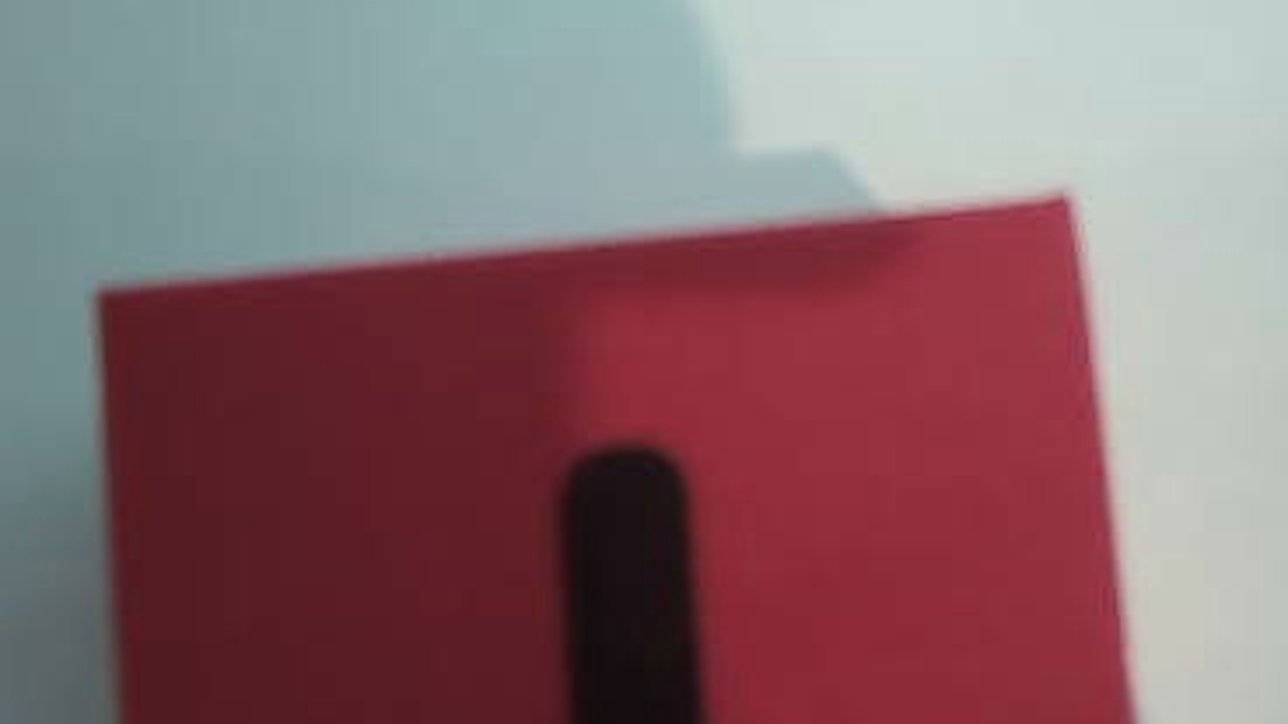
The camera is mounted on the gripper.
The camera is 5.3 inches above the table.
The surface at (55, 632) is 0.0 inches above the table.
